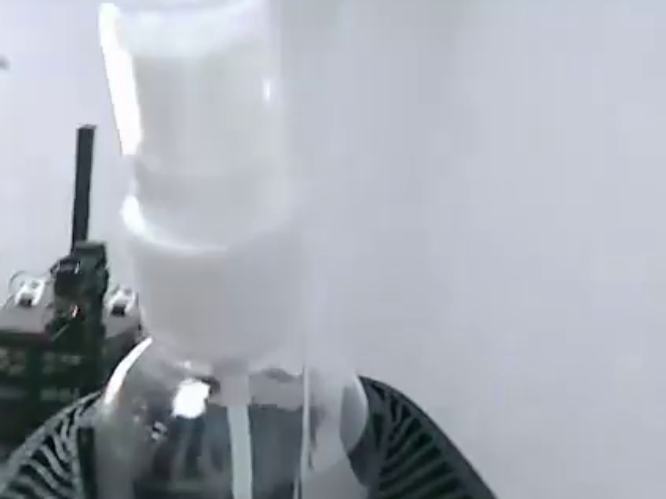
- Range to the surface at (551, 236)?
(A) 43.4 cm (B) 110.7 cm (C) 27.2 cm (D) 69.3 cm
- (B)
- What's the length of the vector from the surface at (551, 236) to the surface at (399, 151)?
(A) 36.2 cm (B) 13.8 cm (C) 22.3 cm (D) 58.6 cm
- (D)
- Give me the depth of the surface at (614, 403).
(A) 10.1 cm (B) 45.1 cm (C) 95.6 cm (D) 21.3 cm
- (C)
